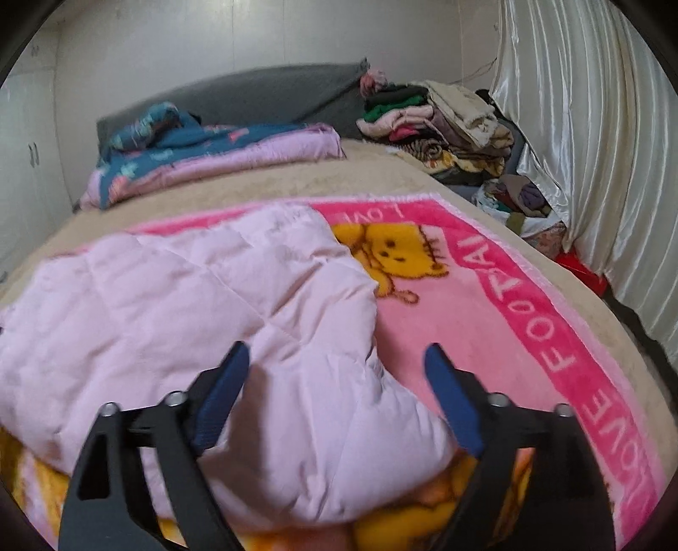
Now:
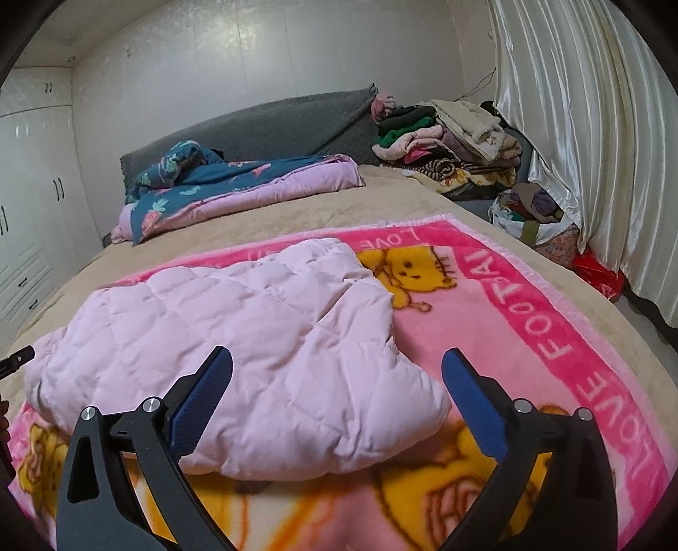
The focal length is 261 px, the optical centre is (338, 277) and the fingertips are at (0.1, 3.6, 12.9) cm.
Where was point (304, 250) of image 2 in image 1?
[267, 217]
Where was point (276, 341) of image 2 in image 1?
[209, 345]
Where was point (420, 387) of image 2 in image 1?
[416, 429]
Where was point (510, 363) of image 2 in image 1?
[512, 375]
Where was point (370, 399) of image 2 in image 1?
[343, 450]
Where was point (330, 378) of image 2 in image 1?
[283, 409]
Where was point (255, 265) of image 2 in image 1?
[206, 234]
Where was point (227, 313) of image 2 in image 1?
[152, 298]
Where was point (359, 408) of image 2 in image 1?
[324, 461]
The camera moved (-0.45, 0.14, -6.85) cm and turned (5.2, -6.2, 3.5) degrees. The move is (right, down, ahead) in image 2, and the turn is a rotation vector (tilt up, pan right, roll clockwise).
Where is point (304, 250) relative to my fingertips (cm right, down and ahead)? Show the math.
In image 1: (267, 217)
Lens distortion: too large to triangulate
Depth by eye ≈ 34.4 cm
Right of the camera = (x − centre x) × depth ÷ focal length = (304 − 338) × 34.4 ÷ 261 = -4.5 cm
Down from the camera = (y − centre y) × depth ÷ focal length = (250 − 277) × 34.4 ÷ 261 = -3.6 cm
Offset = (right, down, depth) − fingertips = (-4.5, -3.6, 34.4) − (0.1, 3.6, 12.9) = (-4.6, -7.2, 21.5) cm
Between the fingers? no
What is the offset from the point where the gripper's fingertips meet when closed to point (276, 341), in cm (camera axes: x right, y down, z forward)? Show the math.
In image 1: (209, 345)
Lens distortion: too large to triangulate
Depth by eye ≈ 19.4 cm
Right of the camera ≈ -4.7 cm
Down from the camera ≈ 4.9 cm
Offset = (right, down, depth) − fingertips = (-4.7, 4.9, 19.4) − (0.1, 3.6, 12.9) = (-4.8, 1.3, 6.5) cm
Between the fingers? no
